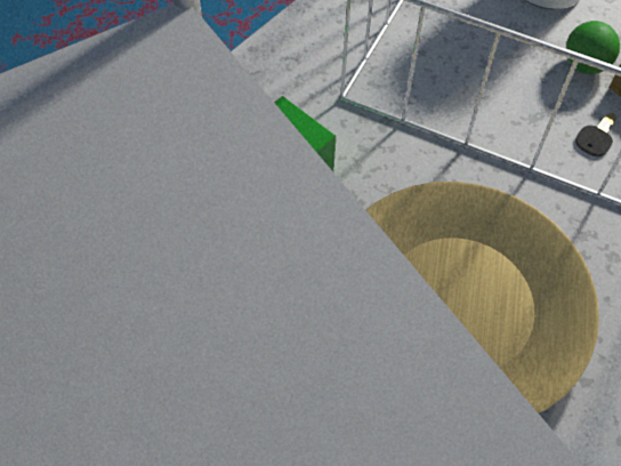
the spot at pixel (x=42, y=197) distance from viewpoint:
24.3 cm
distance from camera to the key at (x=596, y=137):
59.6 cm
the ball at (x=594, y=45) depth (from camera):
60.2 cm
depth at the spot at pixel (x=312, y=222):
24.0 cm
estimated depth of the spot at pixel (x=340, y=316):
22.3 cm
